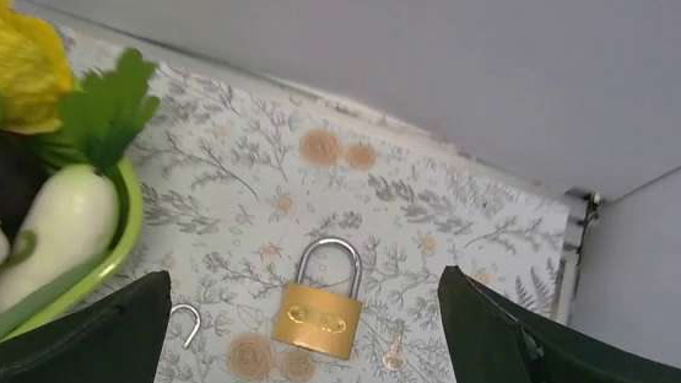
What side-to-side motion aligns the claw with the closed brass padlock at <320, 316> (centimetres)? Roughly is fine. 1 cm to the right
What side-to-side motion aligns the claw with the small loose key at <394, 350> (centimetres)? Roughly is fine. 7 cm to the right
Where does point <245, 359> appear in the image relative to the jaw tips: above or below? below
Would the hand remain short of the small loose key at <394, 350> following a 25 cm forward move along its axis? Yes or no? no
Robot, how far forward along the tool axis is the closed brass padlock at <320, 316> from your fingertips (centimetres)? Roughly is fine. around 12 cm
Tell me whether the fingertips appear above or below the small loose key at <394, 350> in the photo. above
